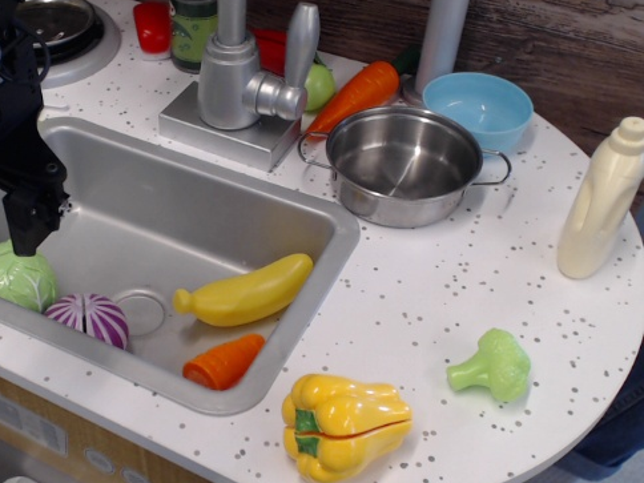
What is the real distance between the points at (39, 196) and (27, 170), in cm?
1.8
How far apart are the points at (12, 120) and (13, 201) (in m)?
0.04
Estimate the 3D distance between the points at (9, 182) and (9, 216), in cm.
1.6
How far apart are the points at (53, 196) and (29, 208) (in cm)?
1.3
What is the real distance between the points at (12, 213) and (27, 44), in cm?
7.8
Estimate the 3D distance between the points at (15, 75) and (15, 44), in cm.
1.5
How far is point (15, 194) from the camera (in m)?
0.38
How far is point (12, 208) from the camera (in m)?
0.38
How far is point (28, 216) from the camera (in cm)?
38.0
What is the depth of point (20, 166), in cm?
36.6
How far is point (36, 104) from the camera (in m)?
0.39
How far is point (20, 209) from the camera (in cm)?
37.6
